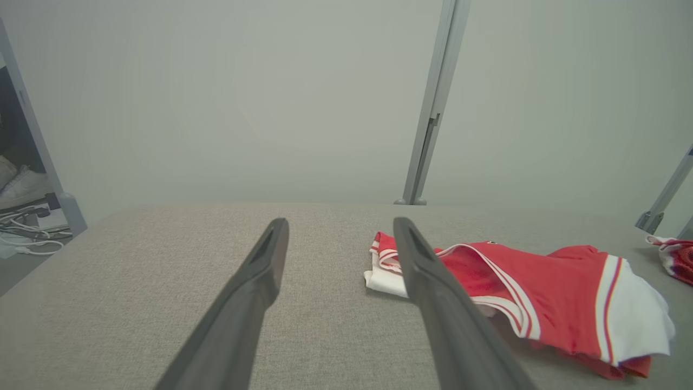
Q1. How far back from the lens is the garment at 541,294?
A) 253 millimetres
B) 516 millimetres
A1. A

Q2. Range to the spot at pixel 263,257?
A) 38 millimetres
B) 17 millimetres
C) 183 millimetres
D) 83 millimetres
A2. D

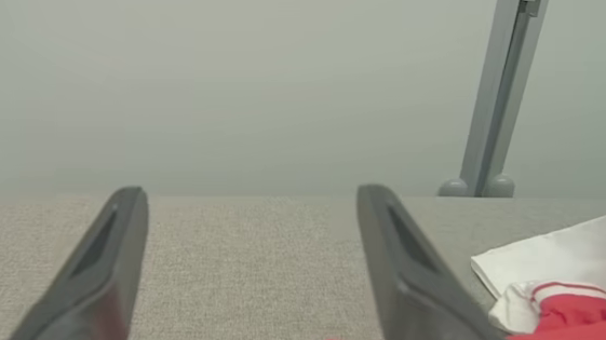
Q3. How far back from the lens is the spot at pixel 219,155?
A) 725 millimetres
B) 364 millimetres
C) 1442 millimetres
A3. A

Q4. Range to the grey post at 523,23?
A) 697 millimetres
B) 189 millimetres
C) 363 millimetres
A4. A

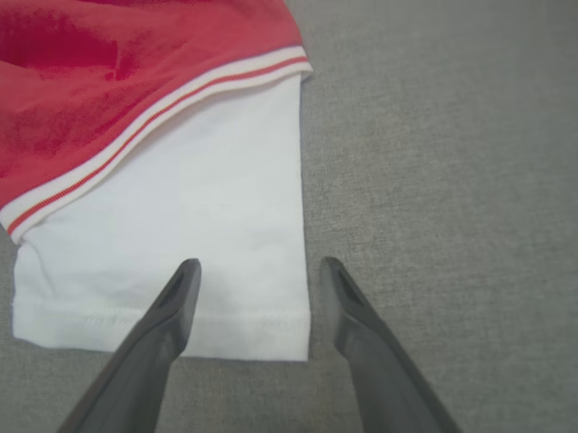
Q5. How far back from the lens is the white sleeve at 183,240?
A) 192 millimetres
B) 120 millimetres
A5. B

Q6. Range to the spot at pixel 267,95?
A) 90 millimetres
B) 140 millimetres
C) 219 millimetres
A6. B

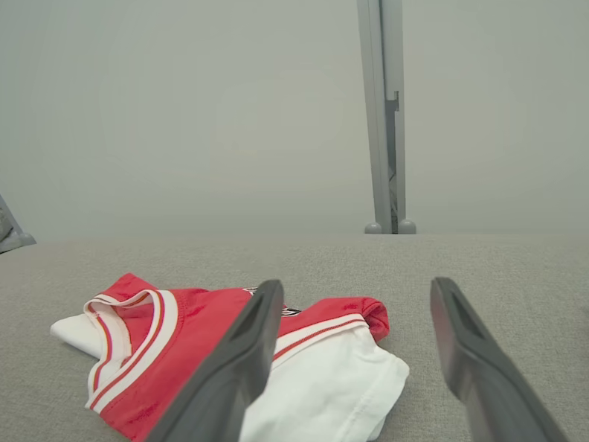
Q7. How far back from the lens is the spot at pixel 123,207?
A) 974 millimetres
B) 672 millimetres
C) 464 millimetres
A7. A

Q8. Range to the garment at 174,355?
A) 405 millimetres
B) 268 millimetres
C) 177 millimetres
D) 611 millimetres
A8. B

